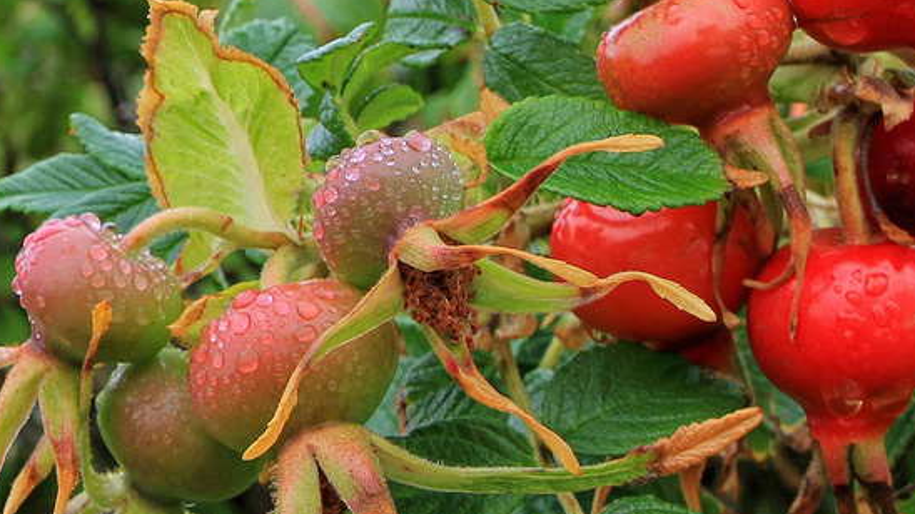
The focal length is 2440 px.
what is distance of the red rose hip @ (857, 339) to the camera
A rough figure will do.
Depth: 26 cm.
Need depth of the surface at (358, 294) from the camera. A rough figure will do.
25 cm or so.
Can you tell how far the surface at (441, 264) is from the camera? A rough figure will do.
The camera is 24 cm from the surface at (441, 264).
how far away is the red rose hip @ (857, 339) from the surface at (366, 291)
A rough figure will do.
~5 cm
